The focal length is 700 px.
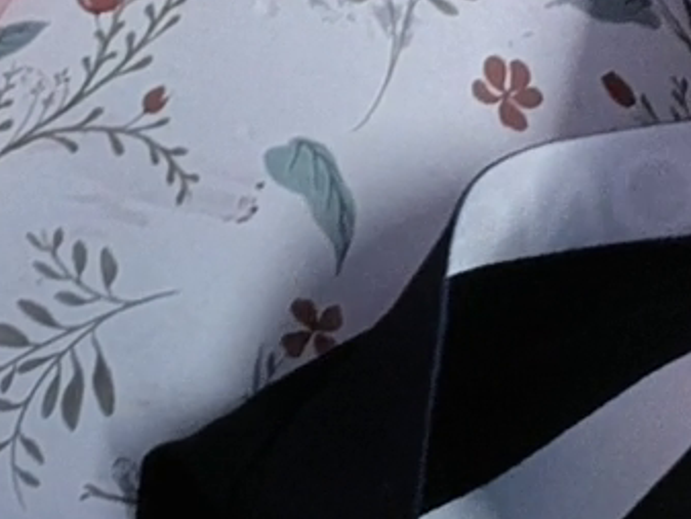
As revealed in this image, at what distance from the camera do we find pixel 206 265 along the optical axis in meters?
0.135

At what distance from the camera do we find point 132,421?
0.128 m

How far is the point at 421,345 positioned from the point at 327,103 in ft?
0.190

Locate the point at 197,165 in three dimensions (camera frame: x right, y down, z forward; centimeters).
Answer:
(-3.0, -1.9, 13.9)

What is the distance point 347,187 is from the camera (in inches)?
5.59

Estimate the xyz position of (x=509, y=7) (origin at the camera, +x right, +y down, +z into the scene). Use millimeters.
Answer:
(40, -58, 155)

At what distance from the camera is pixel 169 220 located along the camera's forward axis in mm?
136

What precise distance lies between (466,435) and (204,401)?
0.165ft

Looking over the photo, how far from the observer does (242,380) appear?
0.133m

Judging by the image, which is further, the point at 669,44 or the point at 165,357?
the point at 669,44

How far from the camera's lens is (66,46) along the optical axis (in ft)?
0.456

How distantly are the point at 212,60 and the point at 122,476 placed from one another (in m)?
0.088

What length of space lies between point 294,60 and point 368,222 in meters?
0.038

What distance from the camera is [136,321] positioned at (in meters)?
0.132

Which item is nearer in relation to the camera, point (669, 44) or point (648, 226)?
point (648, 226)

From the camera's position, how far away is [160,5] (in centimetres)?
14.3

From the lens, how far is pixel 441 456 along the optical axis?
124mm

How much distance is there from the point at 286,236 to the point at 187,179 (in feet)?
0.076

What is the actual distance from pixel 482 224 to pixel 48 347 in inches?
3.41

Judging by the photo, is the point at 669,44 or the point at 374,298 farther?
the point at 669,44

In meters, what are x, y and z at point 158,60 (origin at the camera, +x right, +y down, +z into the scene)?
(-0.039, -0.043, 0.141)
